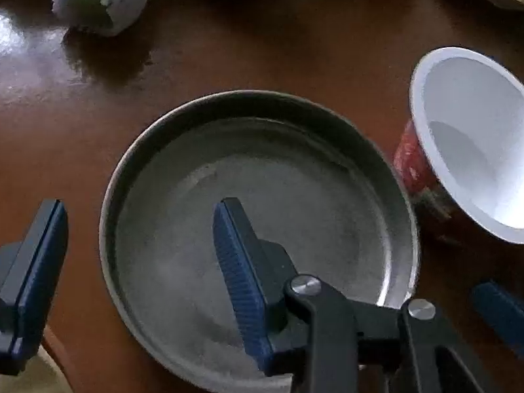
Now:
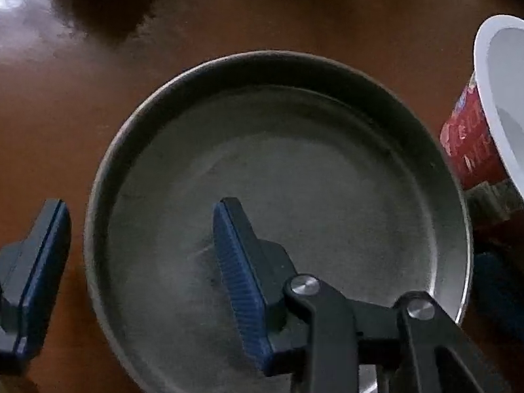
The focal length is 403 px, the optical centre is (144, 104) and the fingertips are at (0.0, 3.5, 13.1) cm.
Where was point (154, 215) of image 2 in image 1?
[151, 221]
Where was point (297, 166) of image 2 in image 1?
[267, 182]
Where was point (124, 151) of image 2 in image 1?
[127, 171]
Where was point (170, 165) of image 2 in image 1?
[165, 182]
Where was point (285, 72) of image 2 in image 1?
[257, 106]
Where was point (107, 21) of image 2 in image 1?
[112, 68]
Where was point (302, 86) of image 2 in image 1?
[272, 117]
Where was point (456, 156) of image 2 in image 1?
[404, 169]
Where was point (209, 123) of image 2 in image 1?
[196, 148]
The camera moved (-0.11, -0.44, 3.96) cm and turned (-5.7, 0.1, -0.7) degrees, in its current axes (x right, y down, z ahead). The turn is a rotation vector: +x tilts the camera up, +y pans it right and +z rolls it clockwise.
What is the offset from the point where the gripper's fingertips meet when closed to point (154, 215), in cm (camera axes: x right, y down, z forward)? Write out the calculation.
Same point in image 1: (151, 221)
Lens distortion: small
Without the rotation = (151, 221) rotated by (5.7, -0.1, 0.7) degrees = (149, 179)
Disparity in y = 179 − 215 = -36 px
Pixels from centre = 179 − 104 = 75 px
Depth = (focal length × move down − pixels from centre × move ahead) ÷ disparity = (403 × (-0.44) − 75 × 3.96) ÷ (-36) = (-177.32 − 297) ÷ (-36) = -474.32 ÷ (-36) = 13.2 cm
Right of the camera = (x − centre x) × depth ÷ focal length = (154 − 144) × 13.2 ÷ 403 = 0.3 cm
Down from the camera = (y − centre y) × depth ÷ focal length = (215 − 104) × 13.2 ÷ 403 = 3.6 cm
Offset = (right, down, depth) − fingertips = (0.3, 3.6, 13.2) − (0.0, 3.5, 13.1) = (0.3, 0.1, 0.1) cm
If I closed now, would that point be between the fingertips? yes
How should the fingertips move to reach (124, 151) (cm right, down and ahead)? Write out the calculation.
Same point in image 1: (127, 171)
Lens distortion: small
Without the rotation = (127, 171) rotated by (5.7, -0.1, 0.7) degrees = (126, 130)
Disparity in y = 130 − 151 = -21 px
Pixels from centre = 130 − 104 = 26 px
Depth = (focal length × move down − pixels from centre × move ahead) ÷ disparity = (403 × (-0.44) − 26 × 3.96) ÷ (-21) = (-177.32 − 102.96) ÷ (-21) = -280.28 ÷ (-21) = 13.3 cm
Right of the camera = (x − centre x) × depth ÷ focal length = (124 − 144) × 13.3 ÷ 403 = -0.7 cm
Down from the camera = (y − centre y) × depth ÷ focal length = (151 − 104) × 13.3 ÷ 403 = 1.6 cm
Offset = (right, down, depth) − fingertips = (-0.7, 1.6, 13.3) − (0.0, 3.5, 13.1) = (-0.7, -1.9, 0.2) cm
If I closed now, would that point be between the fingertips? maybe
